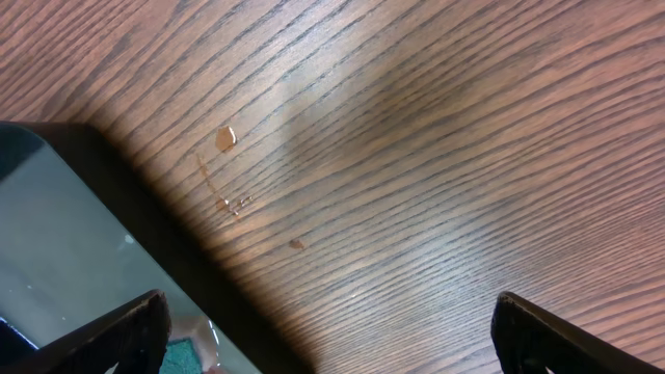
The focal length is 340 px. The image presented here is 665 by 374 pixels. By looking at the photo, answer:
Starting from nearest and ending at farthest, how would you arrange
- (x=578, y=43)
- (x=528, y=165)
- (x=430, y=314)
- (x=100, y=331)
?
1. (x=100, y=331)
2. (x=578, y=43)
3. (x=528, y=165)
4. (x=430, y=314)

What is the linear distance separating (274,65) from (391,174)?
3.49 inches

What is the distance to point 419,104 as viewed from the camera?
0.599 ft

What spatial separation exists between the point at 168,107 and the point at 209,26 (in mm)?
51

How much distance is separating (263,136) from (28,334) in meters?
0.248

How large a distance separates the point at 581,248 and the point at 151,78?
0.896 ft

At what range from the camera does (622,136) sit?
0.180 m

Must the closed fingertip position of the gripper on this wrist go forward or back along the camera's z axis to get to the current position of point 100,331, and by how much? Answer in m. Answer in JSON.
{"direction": "back", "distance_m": 0.026}

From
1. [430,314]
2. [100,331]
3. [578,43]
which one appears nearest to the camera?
[100,331]

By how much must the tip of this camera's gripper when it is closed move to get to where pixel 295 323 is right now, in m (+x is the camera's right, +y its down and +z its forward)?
(-0.024, 0.063, 0.145)

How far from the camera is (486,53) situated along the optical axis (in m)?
0.172

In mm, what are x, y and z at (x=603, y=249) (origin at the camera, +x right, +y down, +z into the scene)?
(166, 39, 202)

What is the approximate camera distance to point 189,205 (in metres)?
0.214

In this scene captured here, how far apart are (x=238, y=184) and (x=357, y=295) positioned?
0.108m

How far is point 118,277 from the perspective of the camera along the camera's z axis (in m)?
0.235

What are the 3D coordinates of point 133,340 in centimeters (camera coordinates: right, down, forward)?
(-4.6, 3.6, 7.8)

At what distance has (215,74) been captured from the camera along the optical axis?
0.186 meters

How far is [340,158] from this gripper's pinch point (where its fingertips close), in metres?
0.114

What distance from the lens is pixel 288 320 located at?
23.9cm

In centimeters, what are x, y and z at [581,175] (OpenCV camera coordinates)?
(14.2, -0.6, 18.9)

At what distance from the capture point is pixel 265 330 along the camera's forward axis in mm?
237

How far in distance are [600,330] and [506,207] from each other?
0.115 meters

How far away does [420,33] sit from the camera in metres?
0.171

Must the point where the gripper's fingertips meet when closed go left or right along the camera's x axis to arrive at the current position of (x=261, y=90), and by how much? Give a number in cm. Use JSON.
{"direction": "left", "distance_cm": 3.8}

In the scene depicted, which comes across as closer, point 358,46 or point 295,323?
point 358,46

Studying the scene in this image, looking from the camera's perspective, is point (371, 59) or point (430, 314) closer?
point (371, 59)
